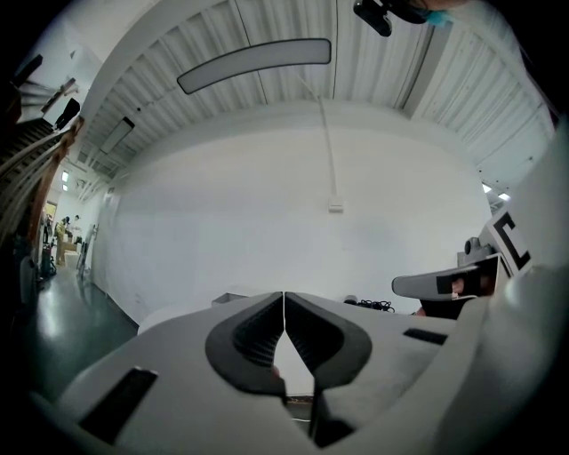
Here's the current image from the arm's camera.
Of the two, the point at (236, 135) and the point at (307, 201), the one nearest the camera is the point at (307, 201).
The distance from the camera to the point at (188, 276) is 81.5 centimeters.
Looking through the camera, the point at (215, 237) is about 85.1 centimeters away.
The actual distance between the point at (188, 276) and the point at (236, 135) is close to 127.0 centimeters.
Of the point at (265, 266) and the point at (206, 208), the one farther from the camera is the point at (206, 208).
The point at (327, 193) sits 82.1 centimeters from the camera.
